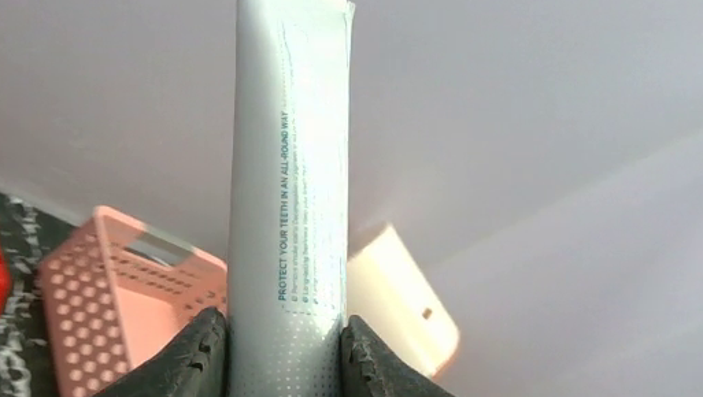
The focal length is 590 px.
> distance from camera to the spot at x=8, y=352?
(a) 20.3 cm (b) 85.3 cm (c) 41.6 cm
(c) 41.6 cm
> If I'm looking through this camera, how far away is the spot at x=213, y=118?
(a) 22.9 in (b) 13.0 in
(a) 22.9 in
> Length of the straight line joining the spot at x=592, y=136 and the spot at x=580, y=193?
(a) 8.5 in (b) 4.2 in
(b) 4.2 in
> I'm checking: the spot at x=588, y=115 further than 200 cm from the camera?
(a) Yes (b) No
(b) No
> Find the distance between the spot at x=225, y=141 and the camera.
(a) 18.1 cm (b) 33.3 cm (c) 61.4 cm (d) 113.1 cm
(c) 61.4 cm
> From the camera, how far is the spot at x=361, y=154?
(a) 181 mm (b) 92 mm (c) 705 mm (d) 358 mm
(c) 705 mm
